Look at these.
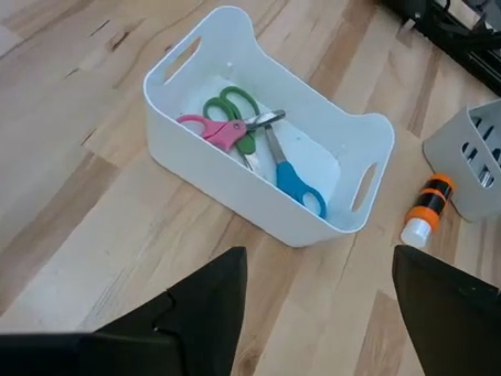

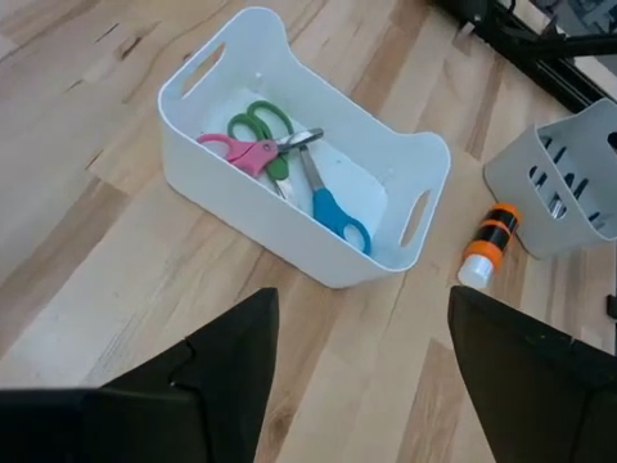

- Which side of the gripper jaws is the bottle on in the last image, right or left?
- Right
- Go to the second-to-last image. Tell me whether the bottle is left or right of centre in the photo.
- Right
